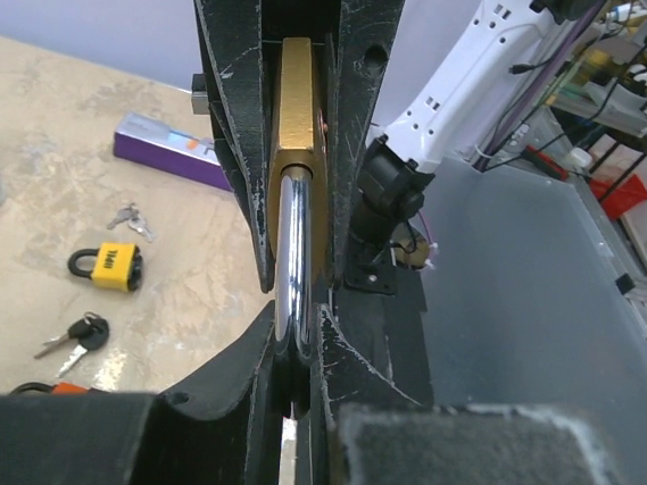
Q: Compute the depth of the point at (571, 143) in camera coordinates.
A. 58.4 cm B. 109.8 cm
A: B
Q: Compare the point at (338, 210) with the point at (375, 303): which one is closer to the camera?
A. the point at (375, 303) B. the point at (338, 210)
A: B
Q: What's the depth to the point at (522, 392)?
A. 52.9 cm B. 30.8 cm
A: A
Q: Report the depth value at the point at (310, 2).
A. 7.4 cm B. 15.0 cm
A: B
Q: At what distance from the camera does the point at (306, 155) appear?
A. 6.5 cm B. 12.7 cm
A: B
